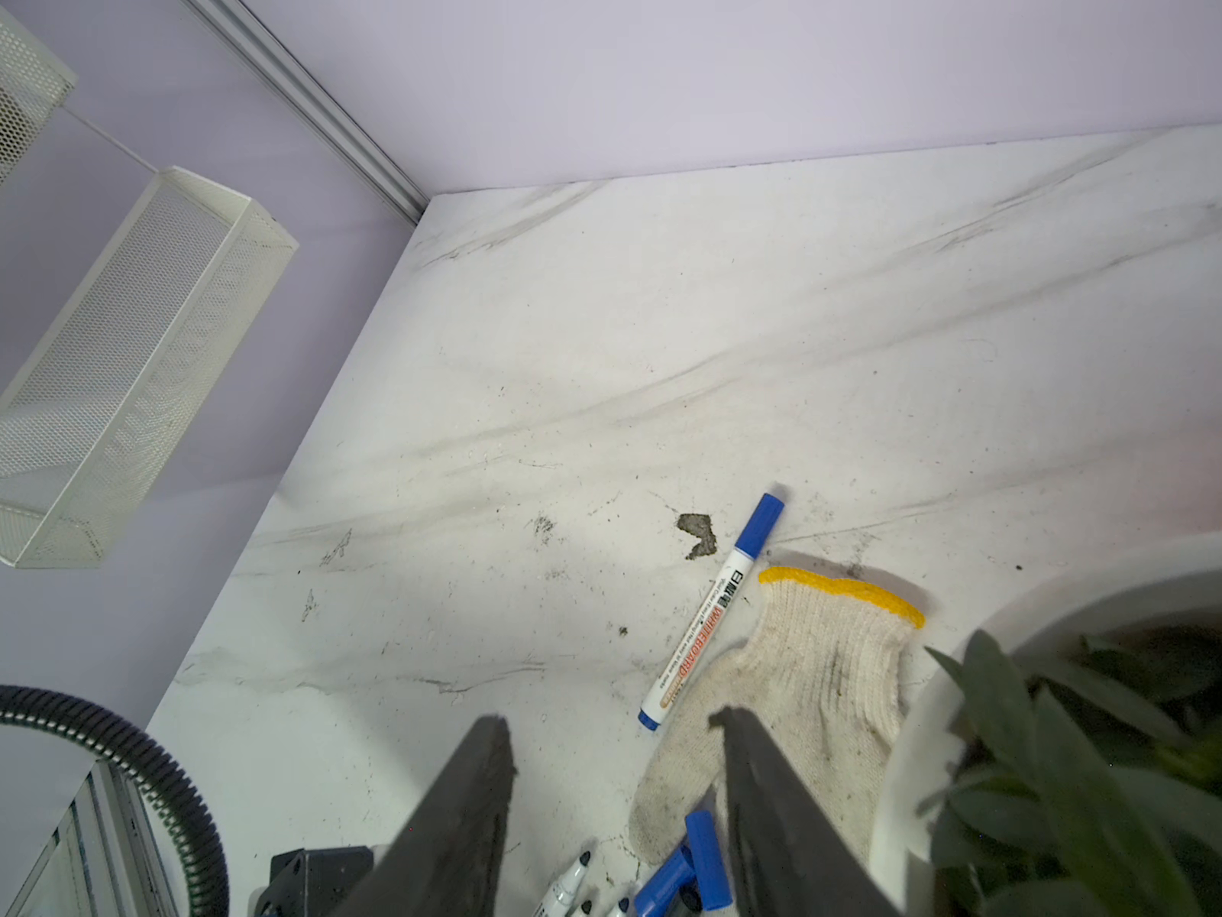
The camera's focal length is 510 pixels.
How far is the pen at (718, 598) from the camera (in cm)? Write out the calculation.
Actual size ≈ 13.8 cm
Endpoints: (645, 726), (777, 498)
Size in pixels = √((777 − 645)² + (726 − 498)²) = 263 px
Distance = focal length × actual size / size in pixels = 510 × 13.8 / 263 = 26.8 cm
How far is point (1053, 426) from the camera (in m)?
0.245
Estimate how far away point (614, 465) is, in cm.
36.8
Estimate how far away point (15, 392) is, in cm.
45.2
